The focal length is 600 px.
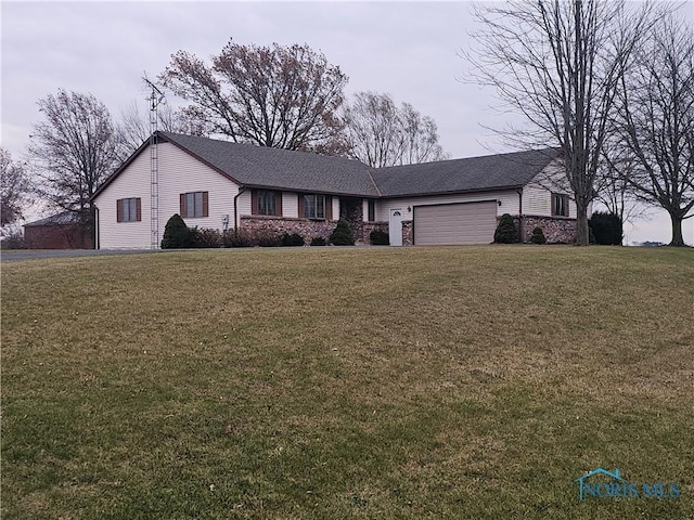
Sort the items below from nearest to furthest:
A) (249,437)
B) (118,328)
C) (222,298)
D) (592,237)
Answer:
(249,437) < (118,328) < (222,298) < (592,237)

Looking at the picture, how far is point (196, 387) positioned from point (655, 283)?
1012cm

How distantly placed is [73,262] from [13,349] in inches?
249

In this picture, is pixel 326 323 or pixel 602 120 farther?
pixel 602 120

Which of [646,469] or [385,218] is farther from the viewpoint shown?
[385,218]

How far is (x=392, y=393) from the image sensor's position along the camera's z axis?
6.00 metres

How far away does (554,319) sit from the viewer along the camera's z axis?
8.95 metres

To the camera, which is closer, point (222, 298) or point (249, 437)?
point (249, 437)

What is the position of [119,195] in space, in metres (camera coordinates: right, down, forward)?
(-10.69, -3.04, 28.36)

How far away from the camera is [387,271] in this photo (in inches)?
454

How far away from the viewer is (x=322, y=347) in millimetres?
7086

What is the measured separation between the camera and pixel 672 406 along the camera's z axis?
19.3ft

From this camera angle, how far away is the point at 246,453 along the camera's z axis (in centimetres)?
470

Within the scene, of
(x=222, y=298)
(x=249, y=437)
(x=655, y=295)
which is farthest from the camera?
(x=655, y=295)

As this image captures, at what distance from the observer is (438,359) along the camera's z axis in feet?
23.1

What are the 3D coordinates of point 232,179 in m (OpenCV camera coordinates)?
(-4.67, -3.30, 24.59)

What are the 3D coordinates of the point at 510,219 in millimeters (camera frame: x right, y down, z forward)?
(6987, -1741, 25797)

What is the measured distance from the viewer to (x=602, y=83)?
65.0 ft

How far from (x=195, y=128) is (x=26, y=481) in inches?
1581

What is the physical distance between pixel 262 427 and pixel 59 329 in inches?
137

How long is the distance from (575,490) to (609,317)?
5634 millimetres

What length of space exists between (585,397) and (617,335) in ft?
9.17

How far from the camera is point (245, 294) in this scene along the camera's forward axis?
934 cm
